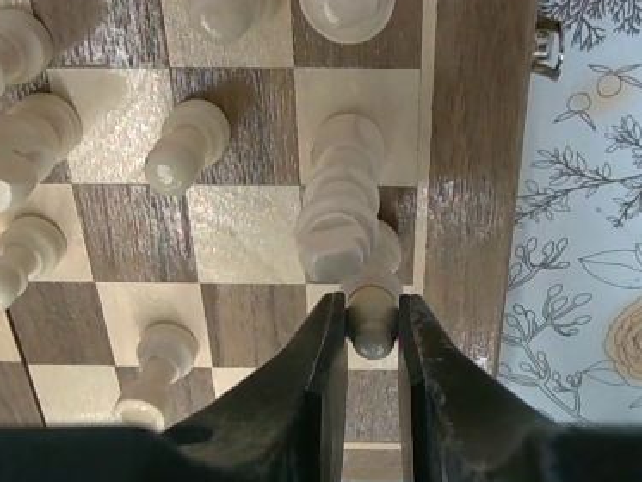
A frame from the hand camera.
Question: Looking at this photo, what's the depth of the spot at (321,367), in inches? Format: JSON
Answer: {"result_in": 4.0}

Question: Looking at this photo, what's the depth of the spot at (61,116), in inches? Format: JSON
Answer: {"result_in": 6.5}

Question: Looking at this photo, what's the depth of the spot at (572,327), in inches? Format: JSON
Answer: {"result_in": 8.6}

Question: Looking at this photo, what's the depth of the spot at (186,47), in inches? Format: JSON
Answer: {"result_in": 6.3}

